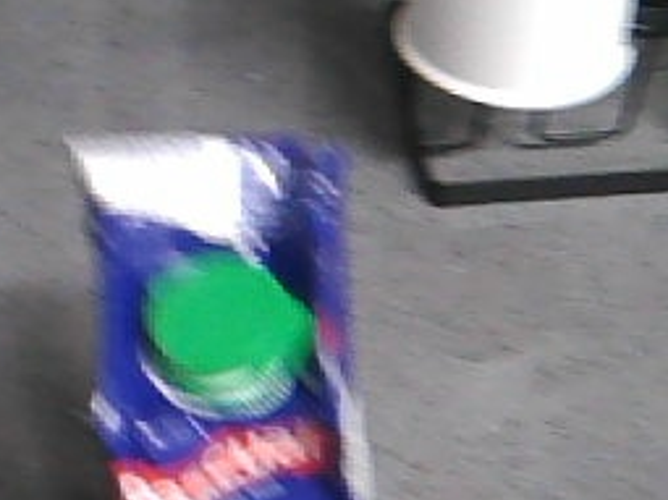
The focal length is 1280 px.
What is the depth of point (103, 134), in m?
0.591
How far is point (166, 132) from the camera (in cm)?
59.5
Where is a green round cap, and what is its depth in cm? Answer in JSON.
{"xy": [229, 336], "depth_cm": 28.5}
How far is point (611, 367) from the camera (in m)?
0.531
